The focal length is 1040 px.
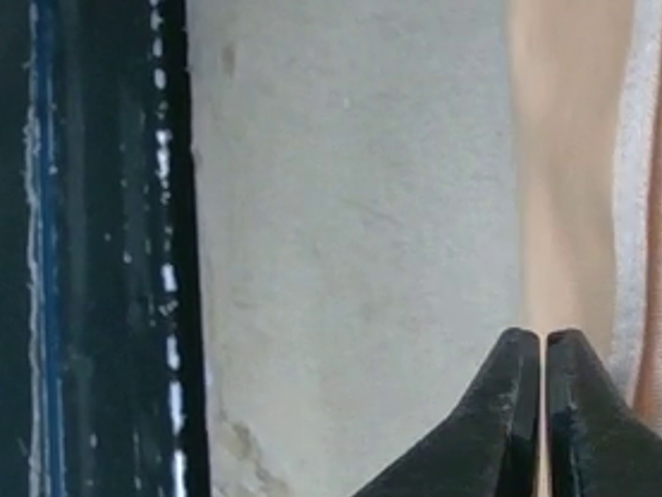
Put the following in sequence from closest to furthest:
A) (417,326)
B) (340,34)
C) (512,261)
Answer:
(512,261) < (417,326) < (340,34)

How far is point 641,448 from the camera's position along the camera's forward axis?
0.094 m

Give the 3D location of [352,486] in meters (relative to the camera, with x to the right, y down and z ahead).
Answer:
(0.006, 0.055, 0.247)

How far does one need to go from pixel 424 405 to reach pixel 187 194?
105 mm

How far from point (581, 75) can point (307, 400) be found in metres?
0.120

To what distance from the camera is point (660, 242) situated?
6.08 inches

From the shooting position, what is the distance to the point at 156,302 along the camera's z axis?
306 mm

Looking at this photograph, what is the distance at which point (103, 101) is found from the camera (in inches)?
13.00

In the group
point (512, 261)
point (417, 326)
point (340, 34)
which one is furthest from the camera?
point (340, 34)

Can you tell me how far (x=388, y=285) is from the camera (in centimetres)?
24.1

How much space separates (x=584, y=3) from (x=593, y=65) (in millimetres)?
12

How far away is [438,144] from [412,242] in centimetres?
2.3

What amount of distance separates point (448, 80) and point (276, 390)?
92 mm

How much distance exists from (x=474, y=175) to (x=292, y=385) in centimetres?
7.6

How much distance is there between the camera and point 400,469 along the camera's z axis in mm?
94

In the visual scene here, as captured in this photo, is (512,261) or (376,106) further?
(376,106)

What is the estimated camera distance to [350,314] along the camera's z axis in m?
0.251

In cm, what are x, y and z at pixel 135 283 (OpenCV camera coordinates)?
(-5.4, 1.0, 31.4)

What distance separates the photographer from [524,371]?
0.398 feet

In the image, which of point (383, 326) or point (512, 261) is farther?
point (383, 326)

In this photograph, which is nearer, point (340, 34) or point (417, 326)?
point (417, 326)

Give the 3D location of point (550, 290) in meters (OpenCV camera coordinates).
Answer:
(0.038, 0.007, 0.177)

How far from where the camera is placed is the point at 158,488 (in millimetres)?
300
